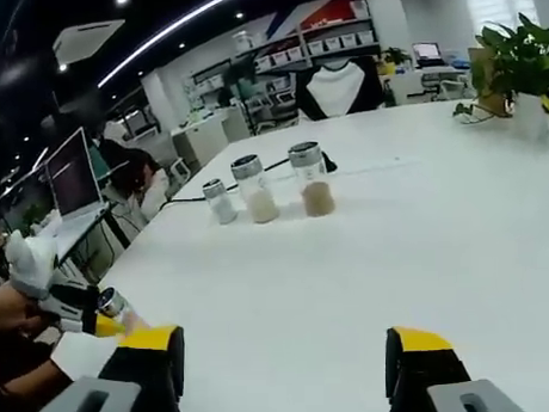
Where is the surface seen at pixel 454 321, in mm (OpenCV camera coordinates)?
(183, 117, 187)

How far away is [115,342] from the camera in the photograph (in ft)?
1.03

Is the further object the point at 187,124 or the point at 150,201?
the point at 187,124

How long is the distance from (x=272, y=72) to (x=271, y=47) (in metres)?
0.56

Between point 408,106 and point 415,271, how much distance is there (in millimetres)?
924

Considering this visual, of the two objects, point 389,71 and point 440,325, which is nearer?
point 440,325

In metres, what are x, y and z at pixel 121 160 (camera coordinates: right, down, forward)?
(-1.285, -0.392, 1.802)

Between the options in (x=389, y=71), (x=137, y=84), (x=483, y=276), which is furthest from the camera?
(x=137, y=84)

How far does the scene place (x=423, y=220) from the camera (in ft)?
1.10

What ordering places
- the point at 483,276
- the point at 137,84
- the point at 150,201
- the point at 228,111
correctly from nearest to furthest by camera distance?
the point at 483,276
the point at 150,201
the point at 228,111
the point at 137,84

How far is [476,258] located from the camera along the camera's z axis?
0.23 metres

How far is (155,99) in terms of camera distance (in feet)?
17.26

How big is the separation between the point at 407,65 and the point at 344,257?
122.82 inches

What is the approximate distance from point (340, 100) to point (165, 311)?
3.673 ft

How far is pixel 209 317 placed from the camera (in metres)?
0.32

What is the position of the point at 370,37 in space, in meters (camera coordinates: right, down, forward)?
(1.724, -3.146, 3.633)

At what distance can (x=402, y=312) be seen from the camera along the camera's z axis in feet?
0.74

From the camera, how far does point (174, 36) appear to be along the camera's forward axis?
411.4cm

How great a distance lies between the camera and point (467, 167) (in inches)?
15.87

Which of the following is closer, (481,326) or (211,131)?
(481,326)

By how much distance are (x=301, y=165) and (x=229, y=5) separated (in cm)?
510.0

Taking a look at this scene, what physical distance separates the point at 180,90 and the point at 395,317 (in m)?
6.36

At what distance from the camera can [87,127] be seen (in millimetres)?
1494
